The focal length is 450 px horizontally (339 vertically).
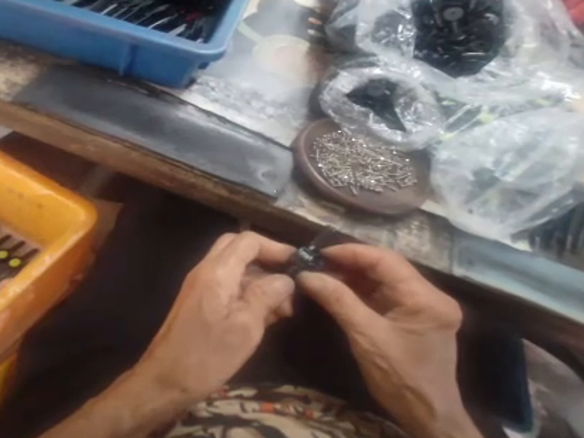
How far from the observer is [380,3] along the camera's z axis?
374 millimetres

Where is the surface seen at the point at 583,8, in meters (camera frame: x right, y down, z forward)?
(0.528, -0.504, 0.821)

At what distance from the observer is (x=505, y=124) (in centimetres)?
37.9

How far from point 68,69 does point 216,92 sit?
13.1 cm

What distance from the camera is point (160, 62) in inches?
12.22

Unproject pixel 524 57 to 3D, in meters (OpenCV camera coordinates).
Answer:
(0.229, -0.212, 0.454)

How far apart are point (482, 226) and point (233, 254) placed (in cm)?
21.9

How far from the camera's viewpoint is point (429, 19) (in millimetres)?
472

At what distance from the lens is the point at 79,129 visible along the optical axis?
0.974ft

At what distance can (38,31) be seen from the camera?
0.28 metres

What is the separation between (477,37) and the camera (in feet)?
1.56

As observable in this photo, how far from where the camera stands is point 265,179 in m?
0.34

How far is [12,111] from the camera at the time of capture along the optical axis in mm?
295

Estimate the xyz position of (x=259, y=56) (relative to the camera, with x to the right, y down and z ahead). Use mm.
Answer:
(-29, -214, 420)
